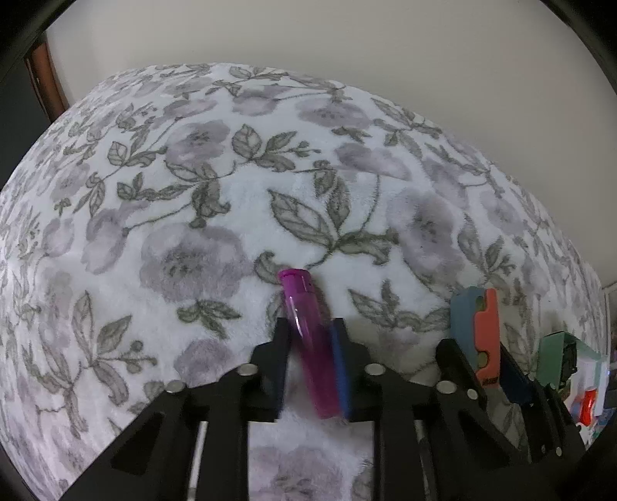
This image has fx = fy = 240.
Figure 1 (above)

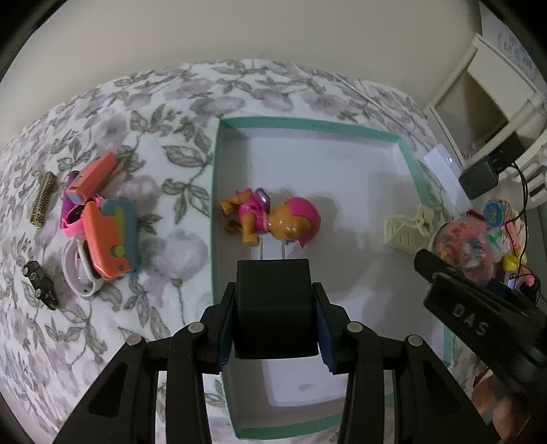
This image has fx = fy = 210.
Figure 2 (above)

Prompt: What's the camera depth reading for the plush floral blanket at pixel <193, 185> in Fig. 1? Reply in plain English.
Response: Somewhere near 0.153 meters.

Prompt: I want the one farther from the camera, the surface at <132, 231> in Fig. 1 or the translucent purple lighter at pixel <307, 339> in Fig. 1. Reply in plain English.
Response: My answer is the surface at <132, 231> in Fig. 1.

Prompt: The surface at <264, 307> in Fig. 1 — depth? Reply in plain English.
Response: 0.127 meters from the camera.

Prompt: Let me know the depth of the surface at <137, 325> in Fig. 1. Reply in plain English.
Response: Its depth is about 0.112 meters.

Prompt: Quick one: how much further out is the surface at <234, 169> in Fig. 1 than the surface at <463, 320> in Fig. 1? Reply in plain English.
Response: It's 0.040 meters deeper.

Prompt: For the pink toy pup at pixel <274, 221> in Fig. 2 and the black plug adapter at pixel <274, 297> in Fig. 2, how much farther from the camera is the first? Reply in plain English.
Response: About 0.060 meters.

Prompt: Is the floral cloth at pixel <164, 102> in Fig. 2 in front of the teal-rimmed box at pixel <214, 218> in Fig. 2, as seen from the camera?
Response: no

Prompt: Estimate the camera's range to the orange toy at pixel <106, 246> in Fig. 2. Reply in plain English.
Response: Roughly 0.133 meters.

